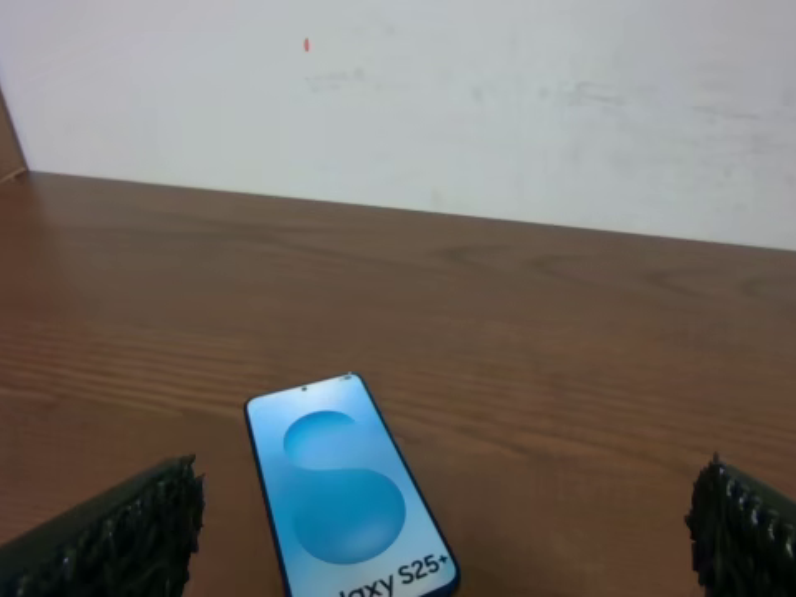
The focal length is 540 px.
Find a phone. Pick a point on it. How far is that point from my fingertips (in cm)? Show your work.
Where the fingertips would meet: at (445, 490), depth: about 9.5 cm
Phone: at (360, 546), depth: about 25.2 cm
Forward = object depth - fingertip depth = 25.2 - 9.5 = 15.7 cm
Right of the fingertips: about -4.1 cm
Down from the fingertips: about 8.2 cm
Total distance = sqrt(forward^2 + right^2 + down^2) = sqrt(15.7^2 + (-4.1)^2 + 8.2^2) = 18.2 cm
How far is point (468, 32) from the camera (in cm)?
52.5
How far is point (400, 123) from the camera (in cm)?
57.6
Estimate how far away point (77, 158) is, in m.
0.631
